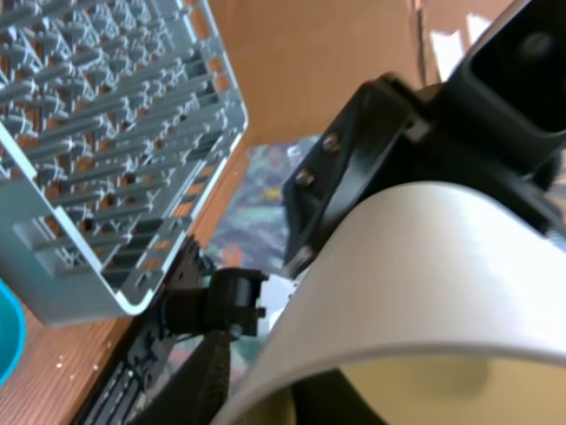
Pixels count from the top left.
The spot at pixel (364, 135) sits 13.8cm from the camera.
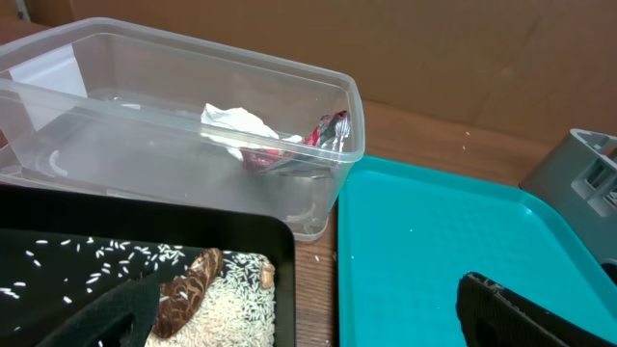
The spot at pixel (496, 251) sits 35.0cm from the camera.
